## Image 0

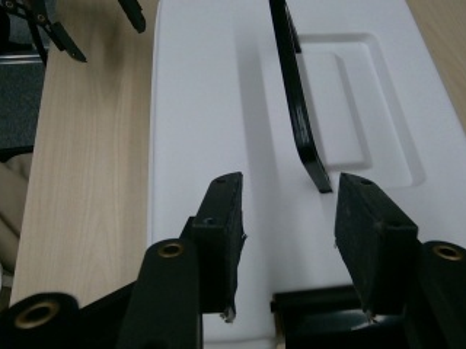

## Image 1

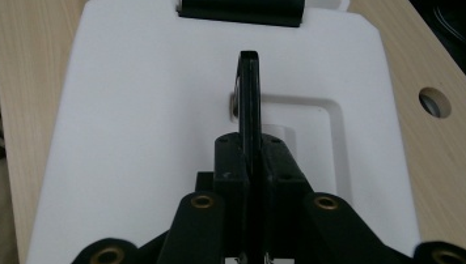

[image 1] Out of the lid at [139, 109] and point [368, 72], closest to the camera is the lid at [139, 109].
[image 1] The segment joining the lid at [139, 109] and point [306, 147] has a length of 8.2 cm.
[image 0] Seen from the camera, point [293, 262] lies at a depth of 14.4 cm.
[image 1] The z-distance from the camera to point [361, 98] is 15.2 cm.
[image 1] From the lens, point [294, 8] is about 15.2 cm away.
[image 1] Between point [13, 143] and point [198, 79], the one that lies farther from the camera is point [13, 143].
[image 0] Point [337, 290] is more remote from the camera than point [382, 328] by 2.7 cm.
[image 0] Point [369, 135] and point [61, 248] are 27.5 cm apart.
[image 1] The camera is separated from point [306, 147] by 14.2 cm.
